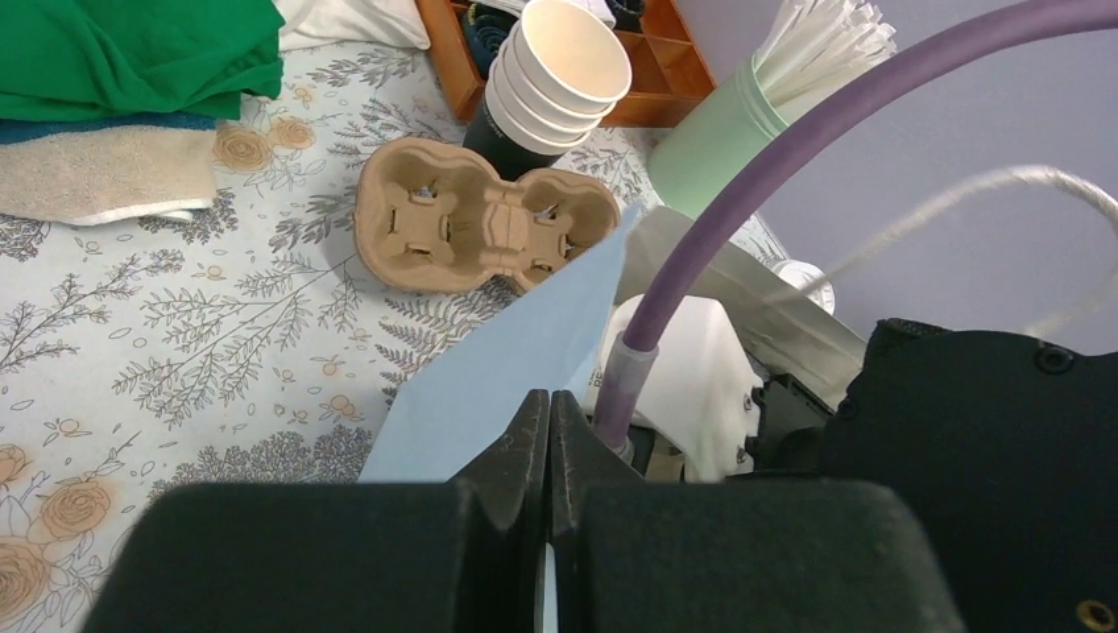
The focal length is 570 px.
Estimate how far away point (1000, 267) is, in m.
0.642
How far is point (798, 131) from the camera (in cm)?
10.0
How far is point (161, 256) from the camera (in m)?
0.356
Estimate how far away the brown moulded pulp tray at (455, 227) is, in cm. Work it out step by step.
Real span ≈ 9.0 cm
Edge pixels: (469, 290), (495, 173)
Span in the image = √((495 − 469)² + (290 − 173)²) = 120 px
Distance = focal length × real span / span in the image = 570 × 9.0 / 120 = 42.8 cm
